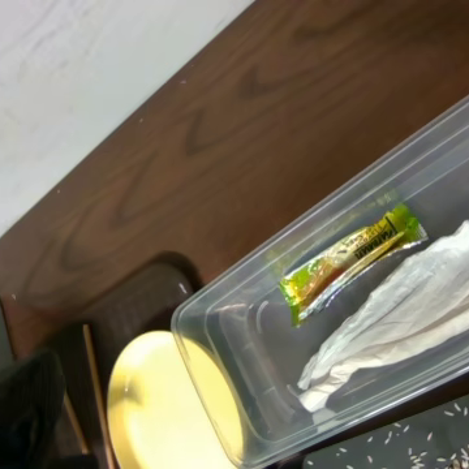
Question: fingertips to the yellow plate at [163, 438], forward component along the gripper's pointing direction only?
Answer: 24.8 centimeters

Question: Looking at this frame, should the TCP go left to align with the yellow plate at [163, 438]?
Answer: yes

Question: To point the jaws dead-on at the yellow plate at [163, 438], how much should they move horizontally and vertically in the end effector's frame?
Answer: 11.2 centimeters left; 31.9 centimeters down

